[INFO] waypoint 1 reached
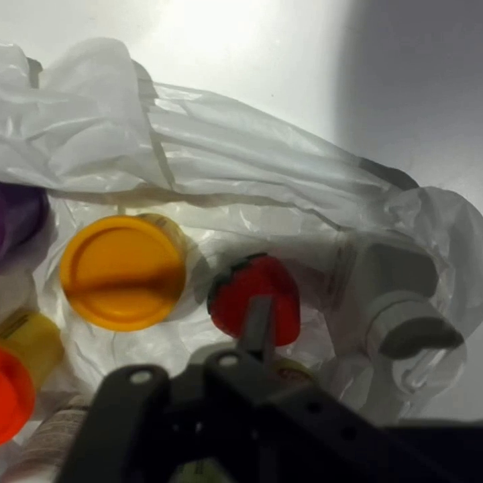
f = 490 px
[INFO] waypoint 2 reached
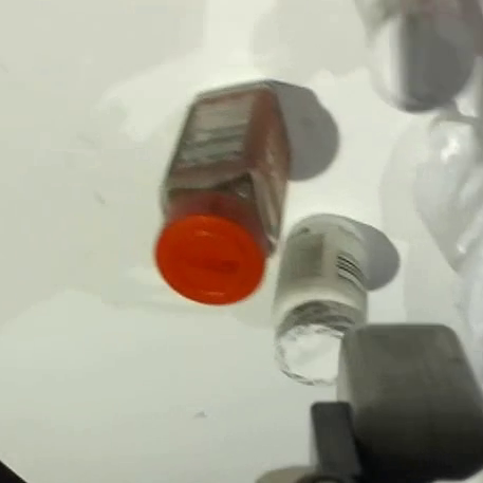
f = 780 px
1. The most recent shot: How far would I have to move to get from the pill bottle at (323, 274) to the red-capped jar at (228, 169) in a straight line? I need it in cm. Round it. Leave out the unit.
8
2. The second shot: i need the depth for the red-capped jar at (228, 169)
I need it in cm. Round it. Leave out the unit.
30
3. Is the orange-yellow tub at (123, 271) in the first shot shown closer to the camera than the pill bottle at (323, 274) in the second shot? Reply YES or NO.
YES
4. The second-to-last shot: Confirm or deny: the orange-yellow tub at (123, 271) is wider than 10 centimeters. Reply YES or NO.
NO
